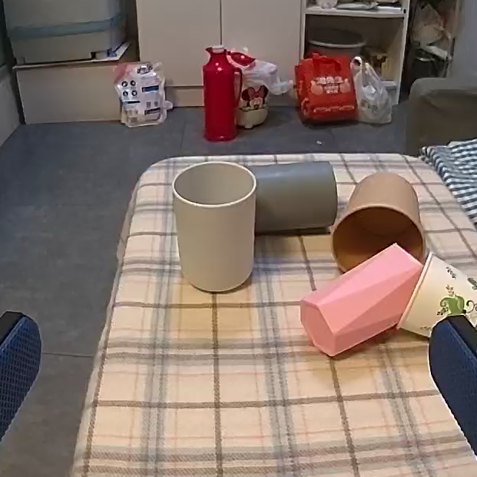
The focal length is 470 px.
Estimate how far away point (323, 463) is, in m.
0.283
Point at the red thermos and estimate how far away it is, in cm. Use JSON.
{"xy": [219, 94], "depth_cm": 174.4}
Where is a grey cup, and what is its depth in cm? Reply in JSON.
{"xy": [295, 198], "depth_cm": 47.5}
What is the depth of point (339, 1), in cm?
201.8
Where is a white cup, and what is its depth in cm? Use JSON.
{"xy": [214, 225], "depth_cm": 38.7}
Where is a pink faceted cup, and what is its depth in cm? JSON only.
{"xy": [362, 298], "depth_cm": 35.1}
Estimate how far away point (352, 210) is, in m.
0.417
